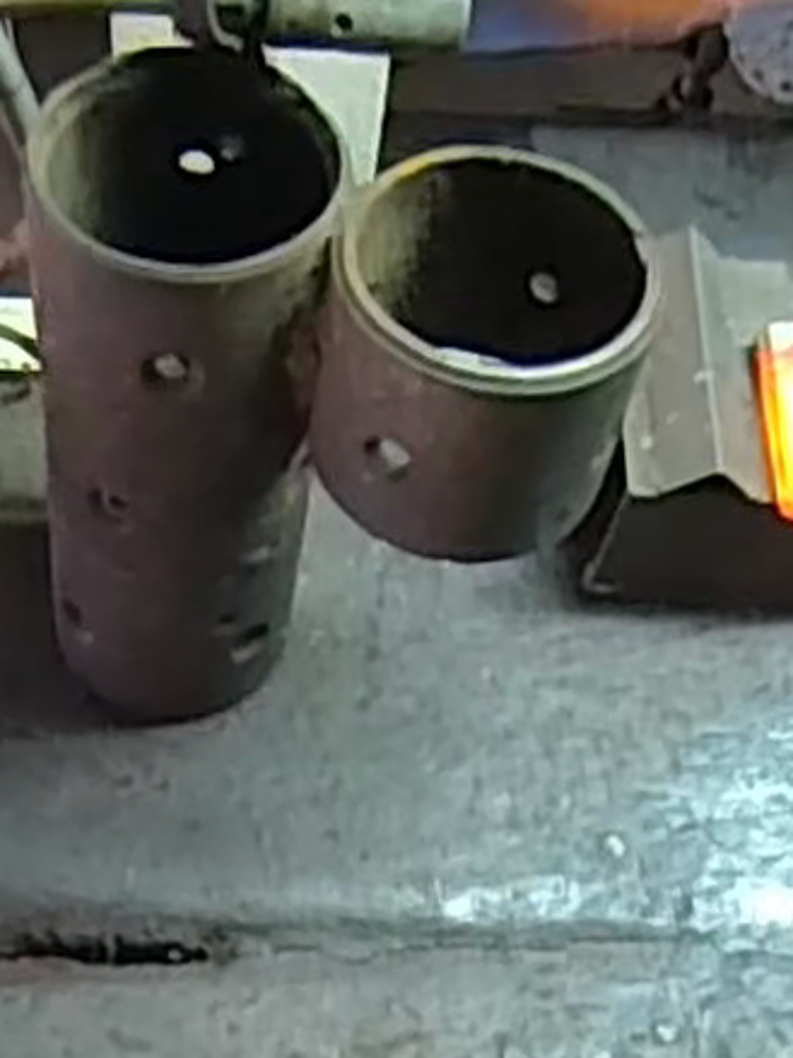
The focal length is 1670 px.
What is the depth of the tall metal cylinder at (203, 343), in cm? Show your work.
Opposite edges: (182, 45), (182, 723)
Real size: about 22.5 cm
Apparent size = 723 - 45 = 678 px
Depth = focal length * real size / apparent size = 1670 * 22.5 / 678 = 55.4 cm
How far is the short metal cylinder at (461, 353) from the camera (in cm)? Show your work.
Opposite edges: (481, 145), (481, 563)
Real size: about 11.8 cm
Apparent size = 563 - 145 = 418 px
Depth = focal length * real size / apparent size = 1670 * 11.8 / 418 = 47.1 cm
